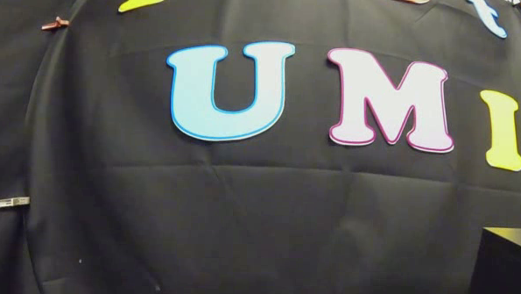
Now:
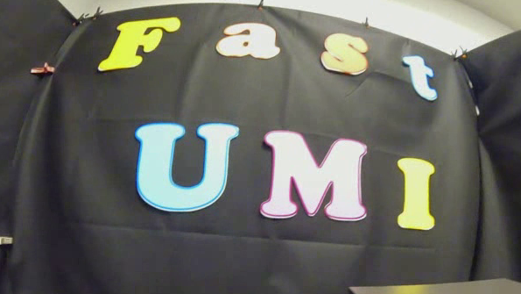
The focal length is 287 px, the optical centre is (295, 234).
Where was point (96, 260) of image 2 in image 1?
[125, 209]
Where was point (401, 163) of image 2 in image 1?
[484, 95]
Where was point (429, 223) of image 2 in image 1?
[518, 164]
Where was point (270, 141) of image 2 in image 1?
[335, 58]
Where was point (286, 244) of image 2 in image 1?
[362, 178]
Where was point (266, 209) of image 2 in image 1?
[337, 134]
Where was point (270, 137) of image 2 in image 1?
[334, 54]
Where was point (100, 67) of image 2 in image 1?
[120, 8]
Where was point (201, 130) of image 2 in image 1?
[249, 49]
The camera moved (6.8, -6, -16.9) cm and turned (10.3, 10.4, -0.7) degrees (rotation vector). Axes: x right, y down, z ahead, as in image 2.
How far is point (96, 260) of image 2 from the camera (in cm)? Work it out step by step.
Match in image 1: (125, 209)
Lens distortion: too large to triangulate
Estimated depth ~ 71.5 cm
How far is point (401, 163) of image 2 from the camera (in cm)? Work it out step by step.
Match in image 1: (484, 95)
Lens distortion: too large to triangulate
Estimated depth ~ 99.7 cm
